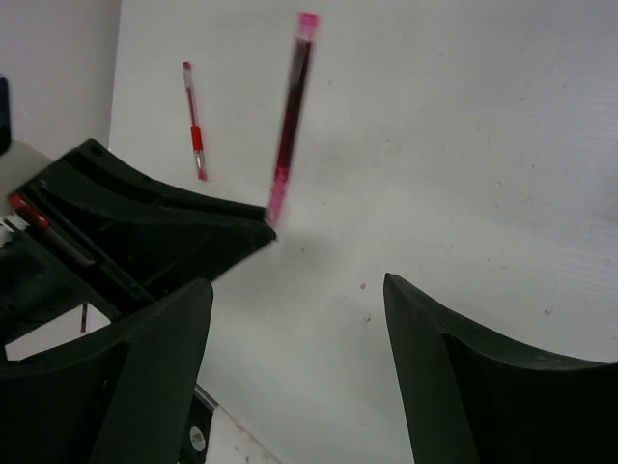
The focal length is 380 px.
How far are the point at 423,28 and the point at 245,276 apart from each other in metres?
0.276

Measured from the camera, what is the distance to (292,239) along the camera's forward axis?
1.169 feet

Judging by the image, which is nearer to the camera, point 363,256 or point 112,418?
point 112,418

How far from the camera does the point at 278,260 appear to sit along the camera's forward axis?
1.211 feet

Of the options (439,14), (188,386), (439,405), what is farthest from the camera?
(439,14)

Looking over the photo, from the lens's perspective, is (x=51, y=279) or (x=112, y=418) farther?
(x=51, y=279)

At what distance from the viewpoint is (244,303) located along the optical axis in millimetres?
405

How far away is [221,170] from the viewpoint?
425mm

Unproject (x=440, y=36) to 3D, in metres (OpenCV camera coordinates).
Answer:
(0.089, -0.135, 0.258)

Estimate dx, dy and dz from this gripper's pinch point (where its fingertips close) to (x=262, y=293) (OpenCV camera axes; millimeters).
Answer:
(-44, 40, 237)

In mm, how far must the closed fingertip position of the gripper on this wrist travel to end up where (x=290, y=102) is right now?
93

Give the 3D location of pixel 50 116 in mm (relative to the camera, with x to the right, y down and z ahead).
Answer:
(-414, -188, 600)

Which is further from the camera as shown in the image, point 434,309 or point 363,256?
point 363,256

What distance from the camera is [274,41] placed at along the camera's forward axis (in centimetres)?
36.3

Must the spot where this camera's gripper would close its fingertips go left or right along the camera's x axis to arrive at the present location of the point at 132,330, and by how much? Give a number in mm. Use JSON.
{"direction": "left", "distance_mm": 38}

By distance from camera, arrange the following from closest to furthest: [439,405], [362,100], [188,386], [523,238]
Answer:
1. [439,405]
2. [188,386]
3. [523,238]
4. [362,100]

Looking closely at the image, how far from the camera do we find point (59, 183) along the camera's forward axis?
188mm

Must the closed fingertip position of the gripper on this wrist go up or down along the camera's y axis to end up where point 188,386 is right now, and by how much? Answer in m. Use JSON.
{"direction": "down", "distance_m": 0.028}

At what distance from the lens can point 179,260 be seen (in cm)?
22.2

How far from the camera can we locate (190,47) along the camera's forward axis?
18.03 inches

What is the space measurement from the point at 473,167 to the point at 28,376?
9.84 inches

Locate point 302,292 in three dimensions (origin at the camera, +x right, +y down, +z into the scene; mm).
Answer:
(-7, 53, 350)

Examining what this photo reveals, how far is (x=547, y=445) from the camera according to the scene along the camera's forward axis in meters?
0.052

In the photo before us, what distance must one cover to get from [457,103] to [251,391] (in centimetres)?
33.4

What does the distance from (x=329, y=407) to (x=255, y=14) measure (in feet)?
1.254

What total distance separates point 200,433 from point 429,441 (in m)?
0.442

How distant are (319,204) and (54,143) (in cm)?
52.1
